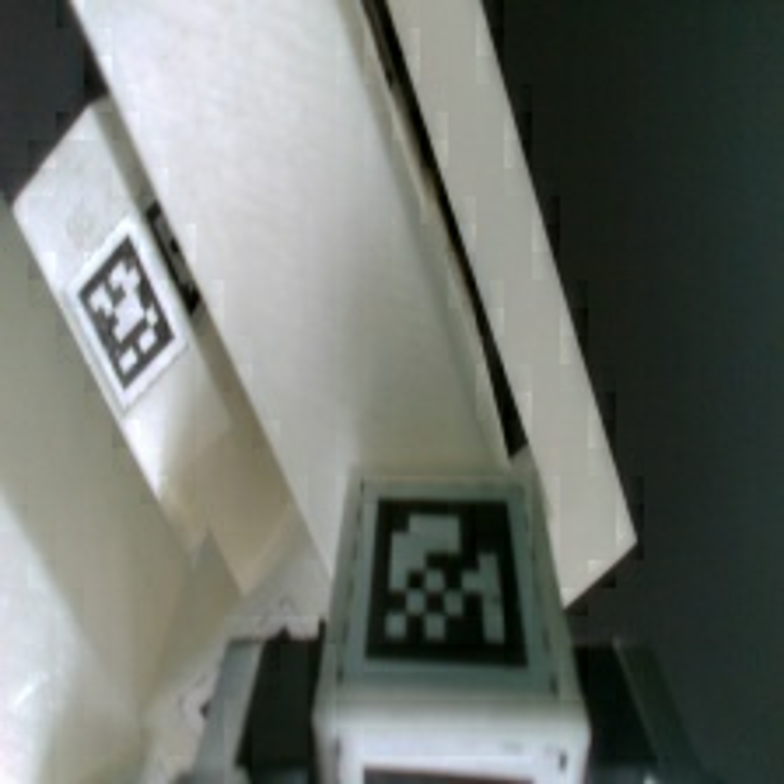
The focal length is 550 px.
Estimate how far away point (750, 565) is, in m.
0.21
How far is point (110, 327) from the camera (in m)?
0.16
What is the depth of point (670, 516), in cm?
20.9
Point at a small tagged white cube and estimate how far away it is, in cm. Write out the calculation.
Position in the image: (446, 656)
Edges: (330, 631), (565, 631)
Apparent span = 565 − 330 = 235 px
True span ≈ 2.8 cm
Distance = focal length × true span / apparent span = 550 × 2.8 / 235 = 6.6 cm
